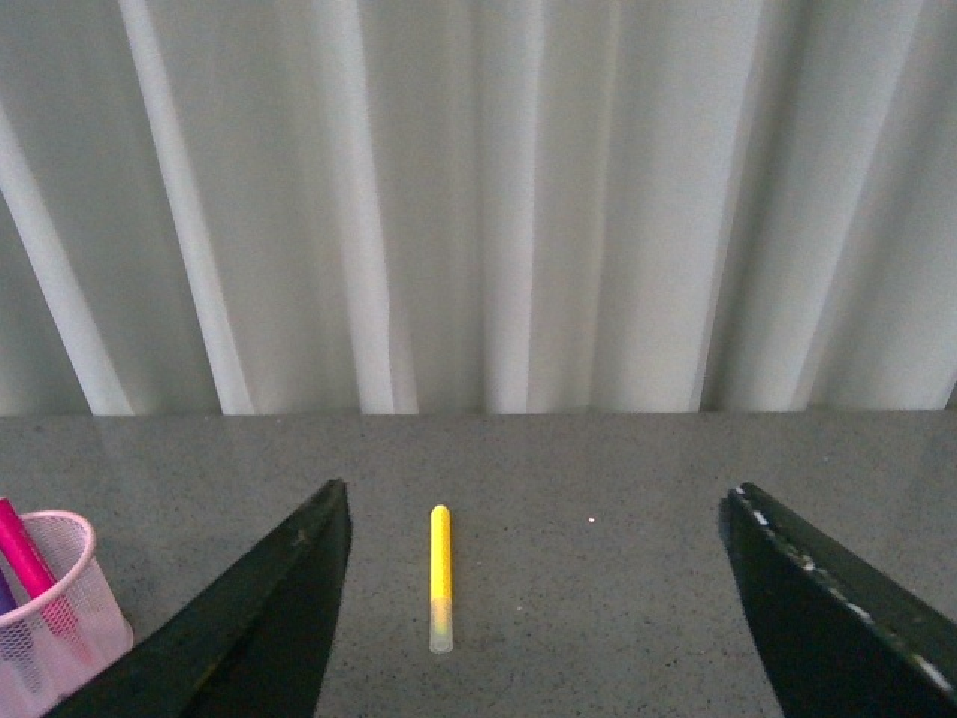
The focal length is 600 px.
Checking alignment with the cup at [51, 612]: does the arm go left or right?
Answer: Left
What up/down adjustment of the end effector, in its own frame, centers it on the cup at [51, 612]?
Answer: 0.215 m down
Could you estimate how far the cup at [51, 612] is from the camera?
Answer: 0.331 m
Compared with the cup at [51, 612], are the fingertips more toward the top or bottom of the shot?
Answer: Top
